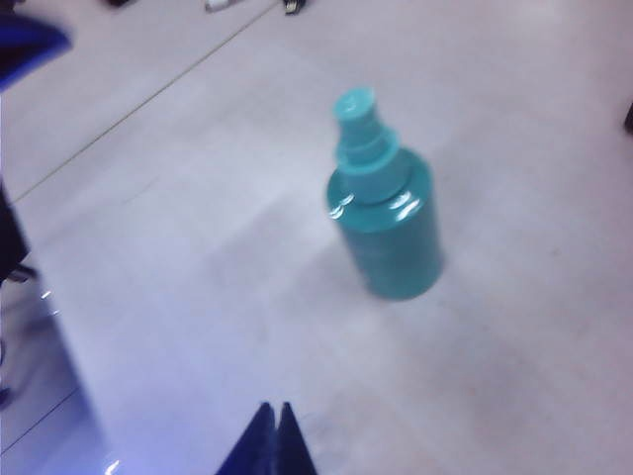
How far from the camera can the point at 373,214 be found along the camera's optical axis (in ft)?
0.60

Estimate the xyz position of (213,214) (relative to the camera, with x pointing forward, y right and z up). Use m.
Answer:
(0.312, -0.076, 0.015)

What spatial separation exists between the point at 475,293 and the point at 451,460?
7.9cm

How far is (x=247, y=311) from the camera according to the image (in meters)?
0.26

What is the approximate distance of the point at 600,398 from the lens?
189 millimetres

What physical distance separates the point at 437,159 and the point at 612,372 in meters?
0.15

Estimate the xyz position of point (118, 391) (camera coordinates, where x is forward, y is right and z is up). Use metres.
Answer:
(0.260, -0.117, -0.089)

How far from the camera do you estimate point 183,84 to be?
1.333 feet

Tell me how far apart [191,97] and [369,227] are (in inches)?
10.75

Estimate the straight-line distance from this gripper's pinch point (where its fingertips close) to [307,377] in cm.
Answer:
14.0

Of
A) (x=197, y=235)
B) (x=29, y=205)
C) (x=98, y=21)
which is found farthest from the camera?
(x=98, y=21)

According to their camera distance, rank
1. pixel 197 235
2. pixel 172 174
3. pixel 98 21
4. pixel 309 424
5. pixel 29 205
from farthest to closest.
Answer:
1. pixel 98 21
2. pixel 29 205
3. pixel 172 174
4. pixel 197 235
5. pixel 309 424

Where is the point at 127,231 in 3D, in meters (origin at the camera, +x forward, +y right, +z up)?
(0.328, -0.142, 0.004)

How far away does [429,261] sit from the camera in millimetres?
219

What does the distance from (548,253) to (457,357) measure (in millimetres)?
71

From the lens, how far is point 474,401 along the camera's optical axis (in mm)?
203

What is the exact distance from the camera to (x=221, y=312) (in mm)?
267

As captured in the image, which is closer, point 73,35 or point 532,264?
point 532,264

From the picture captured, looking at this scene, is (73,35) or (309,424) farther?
(73,35)

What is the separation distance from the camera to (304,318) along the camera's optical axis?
249mm

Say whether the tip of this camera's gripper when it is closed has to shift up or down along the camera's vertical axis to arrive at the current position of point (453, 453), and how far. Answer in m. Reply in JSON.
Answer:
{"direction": "down", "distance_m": 0.057}

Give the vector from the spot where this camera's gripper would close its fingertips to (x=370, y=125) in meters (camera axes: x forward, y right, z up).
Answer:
(0.062, 0.026, 0.076)

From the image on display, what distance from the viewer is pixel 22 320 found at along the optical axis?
1.26m

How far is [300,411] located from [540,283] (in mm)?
134

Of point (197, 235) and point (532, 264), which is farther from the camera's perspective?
point (197, 235)

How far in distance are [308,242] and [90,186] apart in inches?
8.17

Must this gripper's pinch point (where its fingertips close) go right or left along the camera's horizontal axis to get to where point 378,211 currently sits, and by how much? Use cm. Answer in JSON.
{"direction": "right", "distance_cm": 3.2}
